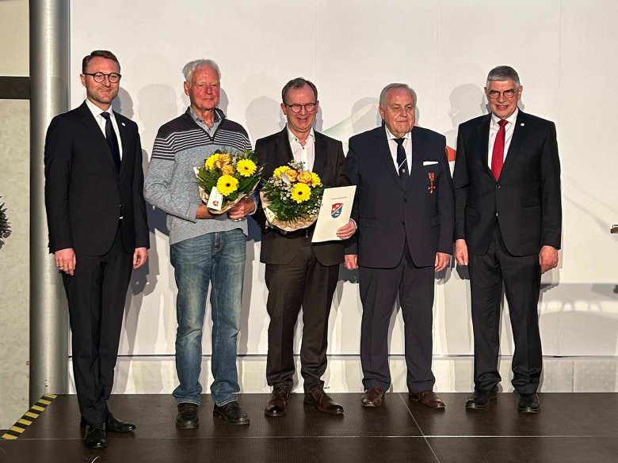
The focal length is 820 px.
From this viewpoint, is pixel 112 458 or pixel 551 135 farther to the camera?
pixel 551 135

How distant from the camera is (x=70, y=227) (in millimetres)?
4535

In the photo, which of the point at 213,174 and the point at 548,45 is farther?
the point at 548,45

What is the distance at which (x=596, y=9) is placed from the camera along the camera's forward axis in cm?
586

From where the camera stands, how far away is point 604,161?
19.4 feet

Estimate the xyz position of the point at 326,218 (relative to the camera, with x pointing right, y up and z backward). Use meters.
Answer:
(0.10, 0.08, -4.83)

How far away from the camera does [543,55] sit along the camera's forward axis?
5.88 metres

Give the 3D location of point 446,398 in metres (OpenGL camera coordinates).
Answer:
(0.92, -1.12, -5.52)

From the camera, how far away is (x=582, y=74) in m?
5.88

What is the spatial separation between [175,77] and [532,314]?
2.92 metres

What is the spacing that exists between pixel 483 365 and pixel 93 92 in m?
2.96

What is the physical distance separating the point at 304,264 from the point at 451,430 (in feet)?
4.31

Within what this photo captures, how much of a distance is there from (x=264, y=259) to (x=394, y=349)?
142 cm

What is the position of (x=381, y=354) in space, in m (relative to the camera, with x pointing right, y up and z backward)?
(0.47, -0.80, -5.30)

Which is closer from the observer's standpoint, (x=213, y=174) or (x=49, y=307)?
(x=213, y=174)

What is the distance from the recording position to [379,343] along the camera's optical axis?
530 centimetres

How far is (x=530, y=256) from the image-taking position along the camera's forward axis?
5223 mm

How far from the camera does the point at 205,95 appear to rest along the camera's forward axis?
476 centimetres

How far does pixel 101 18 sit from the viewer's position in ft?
18.7

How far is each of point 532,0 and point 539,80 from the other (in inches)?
22.4

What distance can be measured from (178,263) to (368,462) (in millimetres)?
1572
